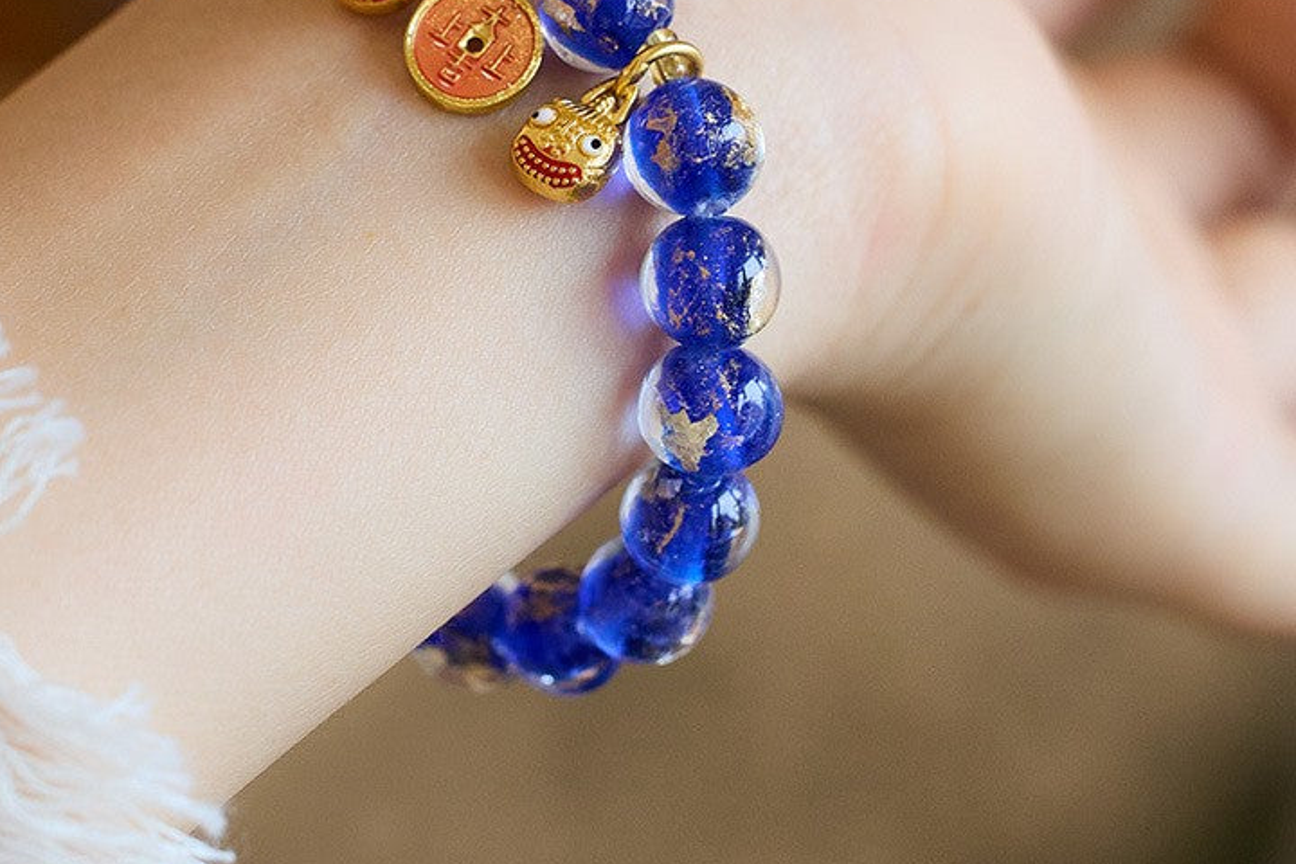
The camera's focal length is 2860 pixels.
**Please compare the bracelet and the point at (x=1030, y=98) and say which is nearer to the camera.**
The bracelet

**distance from camera to the orange coin charm at pixel (x=472, y=45)? No need to be exact.**
Approximately 21 centimetres

**Find the depth of the blue glass bead at pixel (x=639, y=609). No need to be exact.**
Approximately 22 centimetres

**How far does the round bead at pixel (x=693, y=146) lie from the point of view of this shot? No need to be exact.**
Approximately 20 centimetres

**Camera-to-point at (x=495, y=107) range? No need to be exact.**
Approximately 21 centimetres

